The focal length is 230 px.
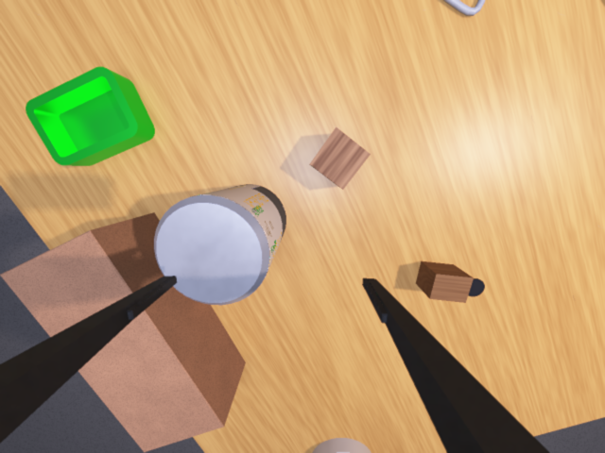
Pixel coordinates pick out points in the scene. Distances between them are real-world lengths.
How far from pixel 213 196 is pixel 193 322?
0.166 meters

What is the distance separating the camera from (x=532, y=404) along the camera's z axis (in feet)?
0.968

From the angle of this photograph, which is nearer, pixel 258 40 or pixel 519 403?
pixel 258 40

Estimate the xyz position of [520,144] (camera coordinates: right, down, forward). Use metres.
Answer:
(0.209, -0.079, 0.221)

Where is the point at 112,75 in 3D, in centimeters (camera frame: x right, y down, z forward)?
(-16.3, -12.9, 19.7)

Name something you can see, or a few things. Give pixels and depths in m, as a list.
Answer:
- block (339, 159): 0.195 m
- coin (476, 288): 0.257 m
- box (157, 353): 0.202 m
- can (220, 243): 0.139 m
- tray (91, 118): 0.227 m

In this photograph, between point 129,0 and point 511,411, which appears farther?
point 511,411

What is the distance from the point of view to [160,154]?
236mm

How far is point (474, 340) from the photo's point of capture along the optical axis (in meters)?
0.275

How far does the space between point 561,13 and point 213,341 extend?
447 mm

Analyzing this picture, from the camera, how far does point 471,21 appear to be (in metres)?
0.199

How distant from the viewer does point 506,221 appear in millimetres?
239

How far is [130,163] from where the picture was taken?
23.9cm

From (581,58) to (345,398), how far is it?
1.419 feet

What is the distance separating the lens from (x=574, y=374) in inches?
11.09

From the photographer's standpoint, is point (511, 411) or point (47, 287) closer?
point (47, 287)

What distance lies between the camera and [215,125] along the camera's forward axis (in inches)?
8.93

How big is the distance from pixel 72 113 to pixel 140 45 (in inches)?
3.78
